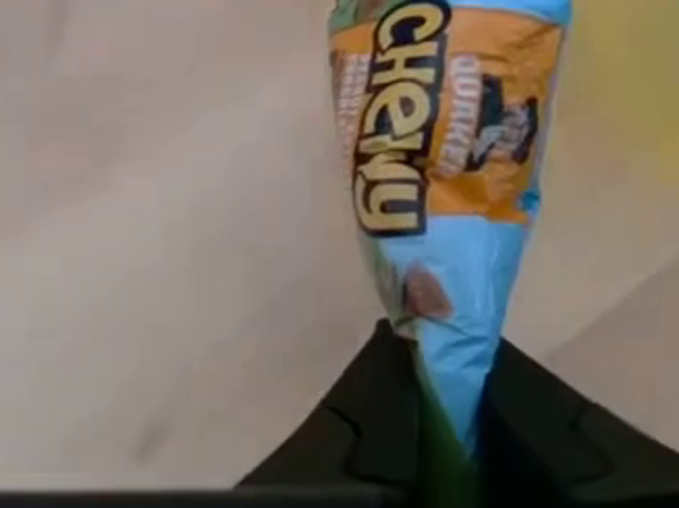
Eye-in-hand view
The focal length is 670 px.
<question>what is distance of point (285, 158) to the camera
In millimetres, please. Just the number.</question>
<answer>166</answer>
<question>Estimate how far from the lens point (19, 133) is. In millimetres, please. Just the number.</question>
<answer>160</answer>
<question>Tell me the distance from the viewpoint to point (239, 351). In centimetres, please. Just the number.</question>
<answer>16.2</answer>
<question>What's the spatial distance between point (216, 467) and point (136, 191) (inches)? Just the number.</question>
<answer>2.7</answer>
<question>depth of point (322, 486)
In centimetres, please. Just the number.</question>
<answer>5.9</answer>
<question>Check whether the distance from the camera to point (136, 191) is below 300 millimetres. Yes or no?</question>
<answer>Yes.</answer>
